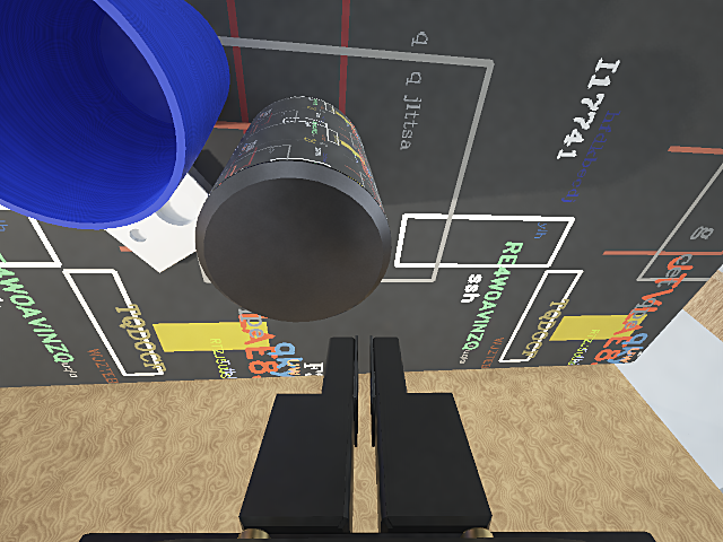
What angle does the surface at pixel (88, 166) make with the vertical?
4°
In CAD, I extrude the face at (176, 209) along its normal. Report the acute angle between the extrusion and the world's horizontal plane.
90°
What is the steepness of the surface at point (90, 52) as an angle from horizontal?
84°
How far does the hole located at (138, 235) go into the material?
0.003 meters
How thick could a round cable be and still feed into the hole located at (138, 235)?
0.010 meters
